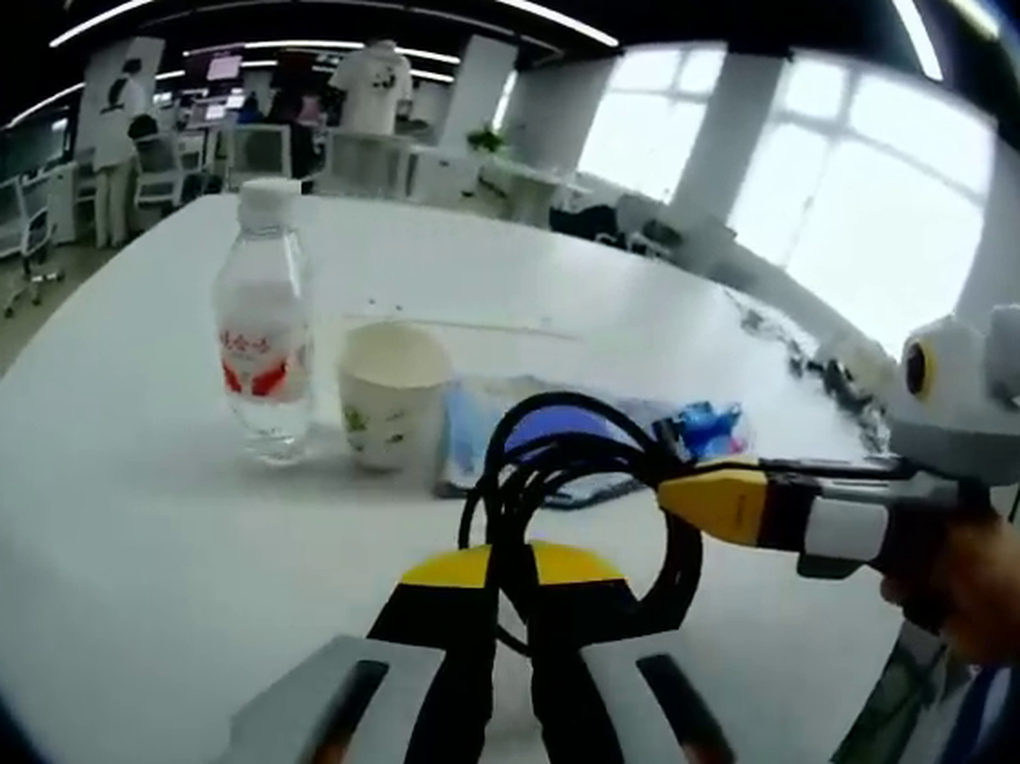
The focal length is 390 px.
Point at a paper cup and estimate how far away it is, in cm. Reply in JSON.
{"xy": [394, 369], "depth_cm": 21.7}
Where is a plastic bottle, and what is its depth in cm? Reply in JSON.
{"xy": [262, 287], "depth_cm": 15.7}
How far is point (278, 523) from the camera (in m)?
0.195
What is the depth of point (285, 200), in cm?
14.6
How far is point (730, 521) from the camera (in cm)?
11.9
